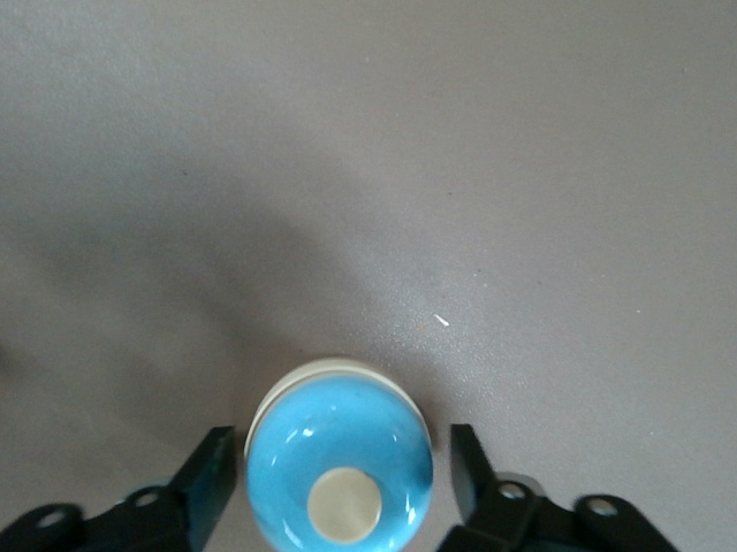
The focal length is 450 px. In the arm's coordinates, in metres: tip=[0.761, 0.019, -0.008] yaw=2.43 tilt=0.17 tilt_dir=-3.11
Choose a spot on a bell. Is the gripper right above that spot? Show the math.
Bell: pixel (339, 458)
Where the gripper would land: (341, 439)
Error right in the picture ≈ -0.003 m
Error up in the picture ≈ 0.009 m, ignoring height (the point only appears below the landing spot because of the viewpoint)
Picture right, in the arm's axes = (cos(yaw), sin(yaw)) = (cos(2.43), sin(2.43)) = (-0.757, 0.653)
Picture up, in the arm's axes = (-sin(yaw), cos(yaw)) = (-0.653, -0.757)
Move = error right × picture right + error up × picture up = -0.003 × (-0.757, 0.653) + 0.009 × (-0.653, -0.757) = (-0.004, -0.009) m
Target = tip + move = (0.761, 0.019) + (-0.004, -0.009) = (0.757, 0.010) m
Length of the move = √((-0.004)² + (-0.009)²) = 0.010 m
Lined up (within 0.02 m)? 0.010 < 0.02, so yes
